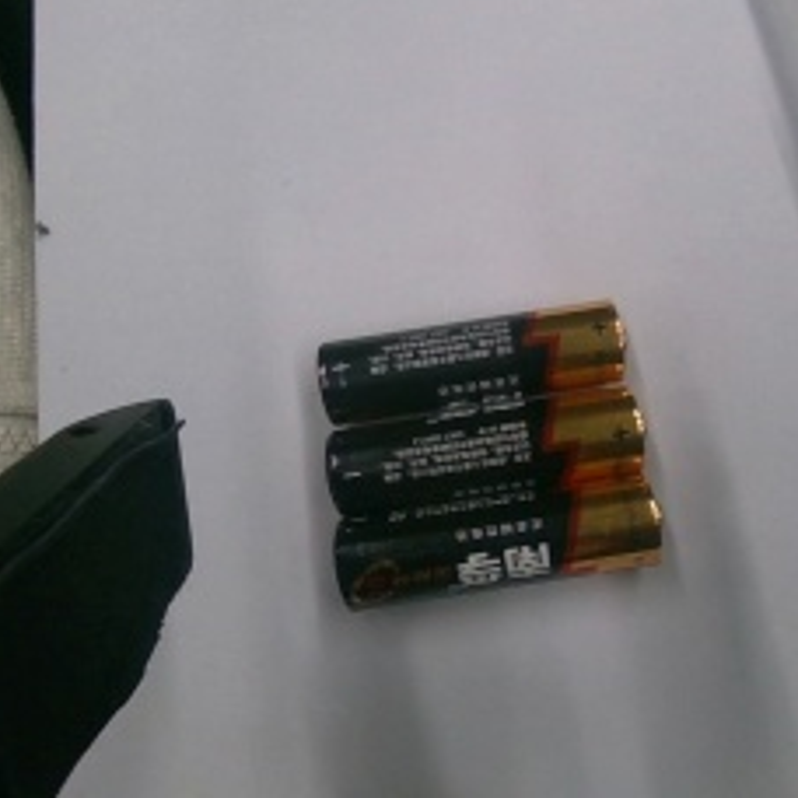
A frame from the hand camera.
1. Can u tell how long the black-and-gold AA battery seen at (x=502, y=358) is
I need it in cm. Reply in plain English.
Around 4.9cm long.
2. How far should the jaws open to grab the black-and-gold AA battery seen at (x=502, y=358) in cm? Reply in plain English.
I'd say 1.2cm.
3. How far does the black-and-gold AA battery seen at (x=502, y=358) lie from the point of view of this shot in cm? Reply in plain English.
11.9cm or so.
